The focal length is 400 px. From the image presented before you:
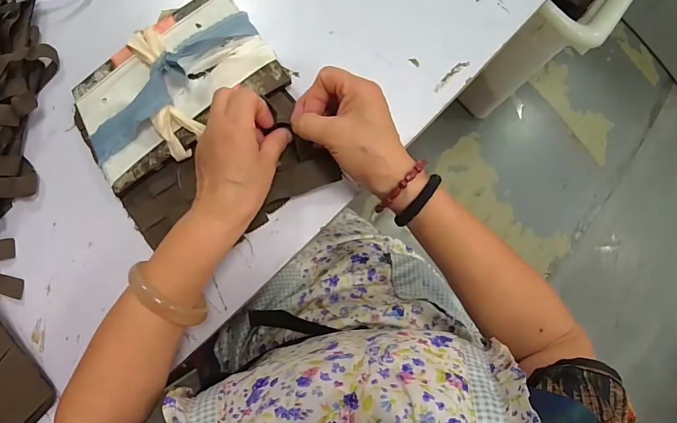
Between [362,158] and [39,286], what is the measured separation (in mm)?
372

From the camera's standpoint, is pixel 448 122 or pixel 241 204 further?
pixel 448 122

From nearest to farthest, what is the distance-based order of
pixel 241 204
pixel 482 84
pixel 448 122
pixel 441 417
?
pixel 441 417 < pixel 241 204 < pixel 482 84 < pixel 448 122

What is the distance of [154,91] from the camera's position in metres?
0.336

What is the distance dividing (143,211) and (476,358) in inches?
12.66

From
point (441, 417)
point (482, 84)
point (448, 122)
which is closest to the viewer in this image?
point (441, 417)

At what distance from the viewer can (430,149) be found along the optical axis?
1076 millimetres

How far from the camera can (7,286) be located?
13.92 inches

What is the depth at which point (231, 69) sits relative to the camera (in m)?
0.347

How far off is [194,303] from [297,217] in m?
0.115

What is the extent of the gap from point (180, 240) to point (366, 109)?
0.559ft

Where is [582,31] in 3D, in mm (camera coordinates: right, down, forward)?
(421, -304, 532)

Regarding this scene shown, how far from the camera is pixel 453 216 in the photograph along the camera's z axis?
29.2 centimetres

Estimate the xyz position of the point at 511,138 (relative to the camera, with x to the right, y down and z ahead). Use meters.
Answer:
(0.517, -0.222, 1.106)

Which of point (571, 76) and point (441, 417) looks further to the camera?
point (571, 76)

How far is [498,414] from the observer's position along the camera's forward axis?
0.217 m

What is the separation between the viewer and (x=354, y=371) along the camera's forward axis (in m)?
0.236

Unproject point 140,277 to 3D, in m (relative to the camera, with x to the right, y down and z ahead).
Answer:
(-0.148, 0.049, 0.275)

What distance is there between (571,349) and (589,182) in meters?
1.035

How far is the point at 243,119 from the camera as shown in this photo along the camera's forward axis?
11.64 inches

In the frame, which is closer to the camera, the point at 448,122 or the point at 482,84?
the point at 482,84

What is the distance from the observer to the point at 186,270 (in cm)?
28.1

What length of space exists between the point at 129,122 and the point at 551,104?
47.51 inches
